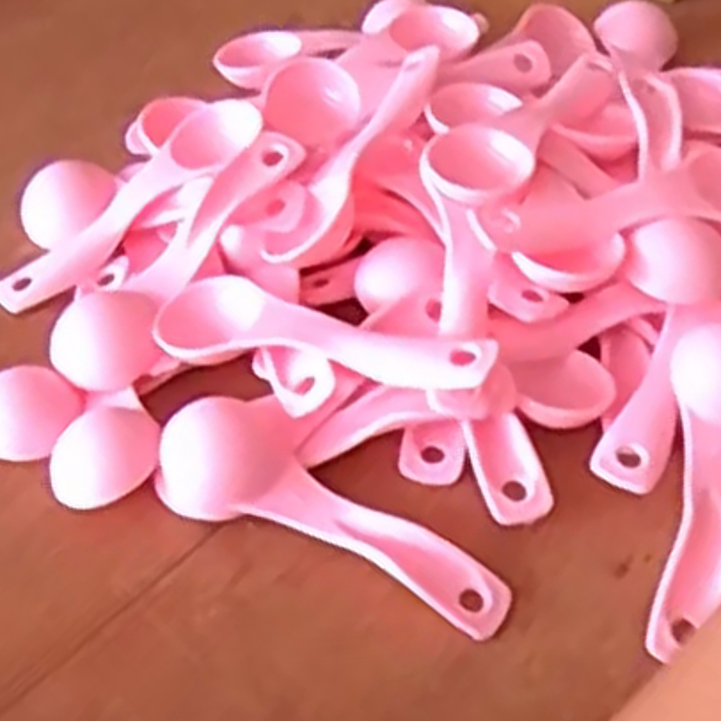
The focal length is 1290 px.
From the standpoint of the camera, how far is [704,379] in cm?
39.7

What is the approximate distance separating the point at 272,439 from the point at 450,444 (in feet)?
0.19

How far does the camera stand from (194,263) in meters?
0.43

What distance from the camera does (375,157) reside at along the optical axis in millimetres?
447

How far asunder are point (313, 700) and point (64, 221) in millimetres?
208

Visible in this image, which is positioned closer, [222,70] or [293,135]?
[293,135]

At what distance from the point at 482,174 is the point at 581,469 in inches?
4.04

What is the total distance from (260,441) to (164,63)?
0.24 meters

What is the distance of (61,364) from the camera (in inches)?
16.34

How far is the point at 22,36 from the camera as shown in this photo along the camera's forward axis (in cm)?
57.4

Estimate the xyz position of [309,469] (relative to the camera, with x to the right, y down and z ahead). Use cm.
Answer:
(-1.6, 3.3, 39.3)

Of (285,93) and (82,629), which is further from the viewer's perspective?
(285,93)

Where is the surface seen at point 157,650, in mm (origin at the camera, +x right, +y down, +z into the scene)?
(-57, 81, 357)

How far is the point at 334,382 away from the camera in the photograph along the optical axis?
394 mm

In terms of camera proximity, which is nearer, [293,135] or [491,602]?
[491,602]

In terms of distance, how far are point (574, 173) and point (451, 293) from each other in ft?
0.24

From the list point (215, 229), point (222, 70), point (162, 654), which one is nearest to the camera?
point (162, 654)

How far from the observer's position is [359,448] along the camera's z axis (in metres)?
0.40

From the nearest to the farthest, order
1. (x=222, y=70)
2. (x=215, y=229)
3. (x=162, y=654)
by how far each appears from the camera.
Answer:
(x=162, y=654)
(x=215, y=229)
(x=222, y=70)

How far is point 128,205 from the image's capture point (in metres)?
0.46

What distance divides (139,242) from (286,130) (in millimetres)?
67

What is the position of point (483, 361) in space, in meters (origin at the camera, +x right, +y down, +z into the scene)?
(0.036, 0.000, 0.373)

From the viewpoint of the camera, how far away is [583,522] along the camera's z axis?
38.2cm
